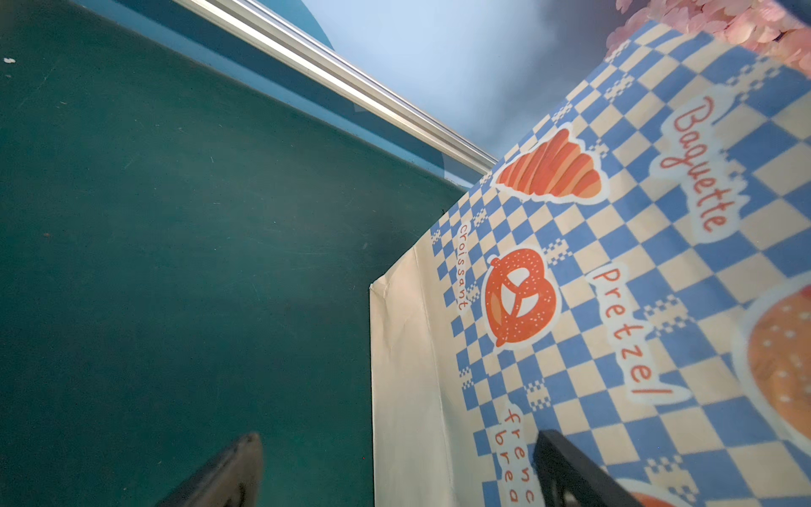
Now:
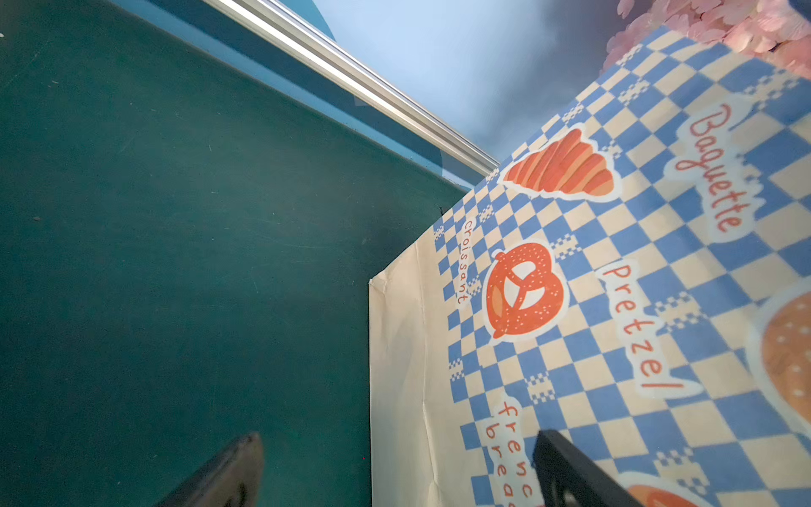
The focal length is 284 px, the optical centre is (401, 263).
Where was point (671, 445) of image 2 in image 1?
[661, 452]
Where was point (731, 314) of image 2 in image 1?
[718, 317]
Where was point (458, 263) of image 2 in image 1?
[455, 268]
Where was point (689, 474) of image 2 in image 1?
[679, 482]
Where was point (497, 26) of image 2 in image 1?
[494, 27]
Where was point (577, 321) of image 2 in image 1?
[569, 327]
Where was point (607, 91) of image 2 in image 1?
[595, 89]
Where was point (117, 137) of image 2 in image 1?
[123, 153]
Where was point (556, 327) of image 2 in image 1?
[550, 334]
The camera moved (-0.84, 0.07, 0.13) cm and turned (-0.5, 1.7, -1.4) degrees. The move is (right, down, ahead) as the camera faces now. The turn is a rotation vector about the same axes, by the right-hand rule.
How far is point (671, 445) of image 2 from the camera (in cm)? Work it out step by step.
Same point in image 1: (661, 452)
Lens distortion: small, but non-square pixels can throw off triangulation
Depth ≈ 9.4 cm
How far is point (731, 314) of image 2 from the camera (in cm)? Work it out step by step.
Same point in image 1: (718, 317)
Lens distortion: small
Without the rotation = (718, 317) rotated by (0.5, -1.7, 1.4) degrees = (698, 320)
Disparity in x = 698 - 731 = -33 px
Pixels from centre = 698 - 401 = 297 px
Depth = (focal length · move right - pixels from centre · move ahead) / disparity = (284 · (-0.84) - 297 · 0.13) / (-33) = (-238.56 - 38.61) / (-33) = -277.17 / (-33) = 8.4 cm
